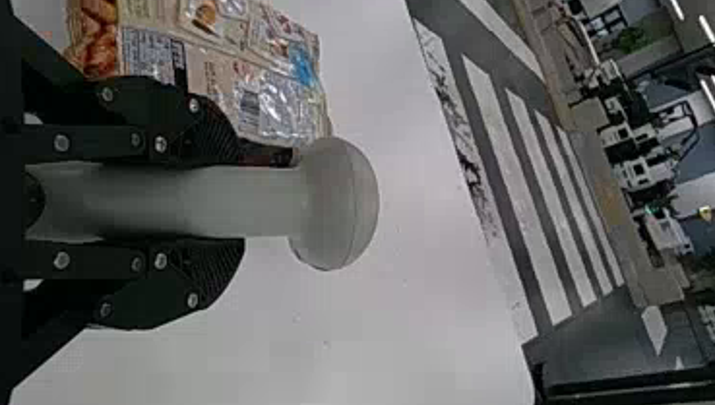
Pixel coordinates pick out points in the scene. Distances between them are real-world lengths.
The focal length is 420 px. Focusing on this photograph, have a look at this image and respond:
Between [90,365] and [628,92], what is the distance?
409.99 inches

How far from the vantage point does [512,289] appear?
256.6 cm

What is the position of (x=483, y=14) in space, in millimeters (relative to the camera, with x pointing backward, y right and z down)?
(-4654, 1421, -2125)

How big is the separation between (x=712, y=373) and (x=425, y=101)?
2314 millimetres

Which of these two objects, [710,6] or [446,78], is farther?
[710,6]

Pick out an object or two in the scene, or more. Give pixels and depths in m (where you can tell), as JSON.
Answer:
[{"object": "snack bag", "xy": [241, 55], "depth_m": 0.303}, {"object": "scanner", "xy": [336, 202]}]

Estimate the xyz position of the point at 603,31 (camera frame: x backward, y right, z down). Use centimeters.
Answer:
(-1296.8, 786.1, -546.2)

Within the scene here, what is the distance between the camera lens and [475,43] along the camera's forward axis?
13.011 ft

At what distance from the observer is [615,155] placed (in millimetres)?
8203

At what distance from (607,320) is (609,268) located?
45.31 inches

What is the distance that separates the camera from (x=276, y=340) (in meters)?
0.317

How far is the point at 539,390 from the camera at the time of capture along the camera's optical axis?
7.612 feet

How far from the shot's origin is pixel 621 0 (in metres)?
12.626

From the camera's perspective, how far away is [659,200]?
8.355 metres

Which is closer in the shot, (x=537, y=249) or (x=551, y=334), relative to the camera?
(x=551, y=334)

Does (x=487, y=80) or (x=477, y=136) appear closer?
(x=477, y=136)

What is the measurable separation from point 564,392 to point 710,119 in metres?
12.985

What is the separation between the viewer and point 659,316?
6.617m
